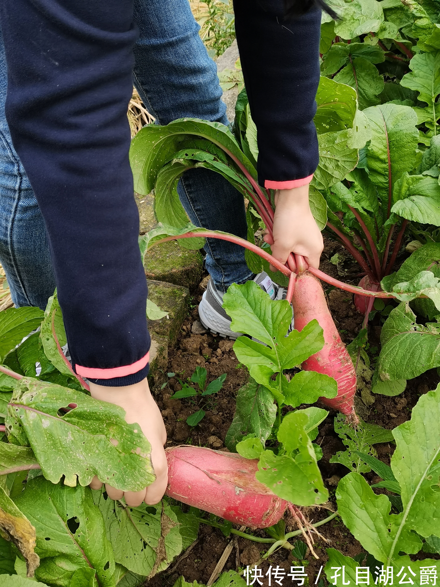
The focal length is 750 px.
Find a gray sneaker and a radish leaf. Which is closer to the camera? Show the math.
Gray sneaker: pixel (220, 316), depth ≈ 130.5 cm
Radish leaf: pixel (78, 436), depth ≈ 82.8 cm
Comparison: 82.8 < 130.5
Closer to the camera: radish leaf
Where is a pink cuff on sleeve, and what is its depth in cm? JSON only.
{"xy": [112, 370], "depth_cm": 79.0}
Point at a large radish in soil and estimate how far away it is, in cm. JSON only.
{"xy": [332, 343], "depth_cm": 106.1}
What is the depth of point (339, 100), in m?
1.083
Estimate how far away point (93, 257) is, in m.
0.747
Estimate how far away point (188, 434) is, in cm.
114.5
